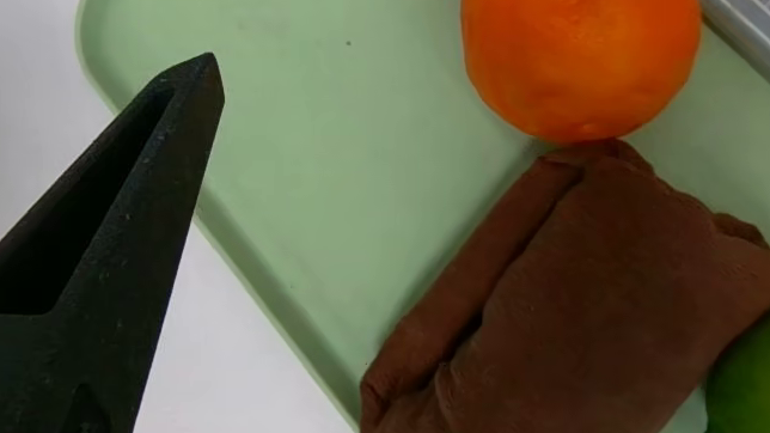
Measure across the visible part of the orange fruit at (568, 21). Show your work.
Physical size ≈ 6.9 cm
Edge pixels: (463, 38), (698, 1)
Size in the image = sqrt((698 - 463)^2 + (38 - 1)^2) = 238 px
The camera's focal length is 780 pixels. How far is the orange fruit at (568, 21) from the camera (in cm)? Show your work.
Distance = focal length * physical size / size in the image = 780 * 6.9 / 238 = 22.6 cm
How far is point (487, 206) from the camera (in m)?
0.283
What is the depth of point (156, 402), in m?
0.300
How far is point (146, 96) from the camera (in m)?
0.102
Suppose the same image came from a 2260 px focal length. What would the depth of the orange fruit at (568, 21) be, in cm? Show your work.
Distance = focal length * physical size / size in the image = 2260 * 6.9 / 238 = 65.5 cm
